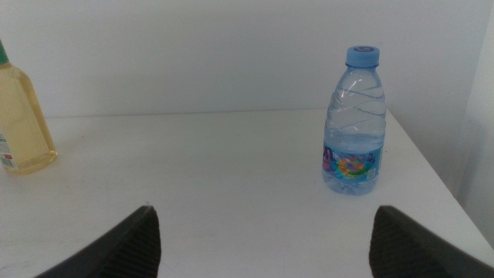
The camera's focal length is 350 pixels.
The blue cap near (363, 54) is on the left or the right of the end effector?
Right
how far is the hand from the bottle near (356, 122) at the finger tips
~27.0 cm
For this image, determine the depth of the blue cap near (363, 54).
~33.2 cm
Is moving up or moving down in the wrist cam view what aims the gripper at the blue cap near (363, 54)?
Up
